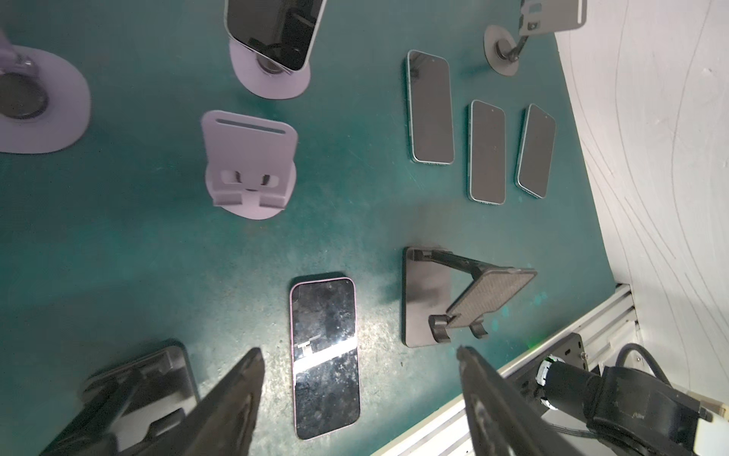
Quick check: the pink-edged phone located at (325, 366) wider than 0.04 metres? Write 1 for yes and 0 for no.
1

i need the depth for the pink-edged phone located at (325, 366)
It's about 27.4 centimetres away.

